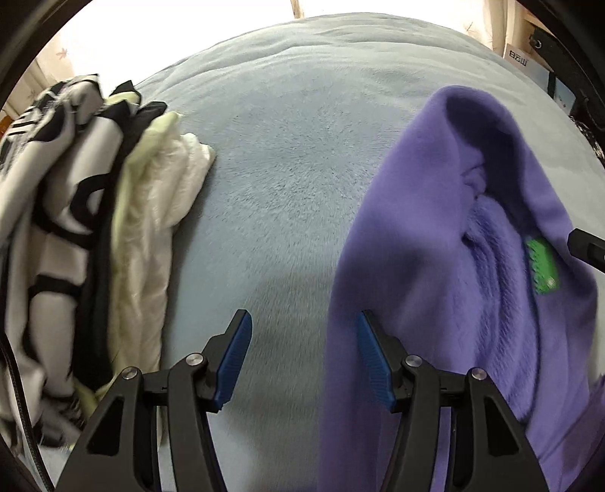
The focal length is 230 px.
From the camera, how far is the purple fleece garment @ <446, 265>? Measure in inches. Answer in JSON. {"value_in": 4.0}
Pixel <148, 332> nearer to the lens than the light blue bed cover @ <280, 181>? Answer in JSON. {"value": true}
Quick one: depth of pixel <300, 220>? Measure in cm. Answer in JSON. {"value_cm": 16.8}
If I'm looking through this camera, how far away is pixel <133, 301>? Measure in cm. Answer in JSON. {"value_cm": 10.7}
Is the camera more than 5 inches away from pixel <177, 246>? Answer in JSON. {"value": true}
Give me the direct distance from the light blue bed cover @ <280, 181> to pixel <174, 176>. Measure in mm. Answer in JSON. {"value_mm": 85}
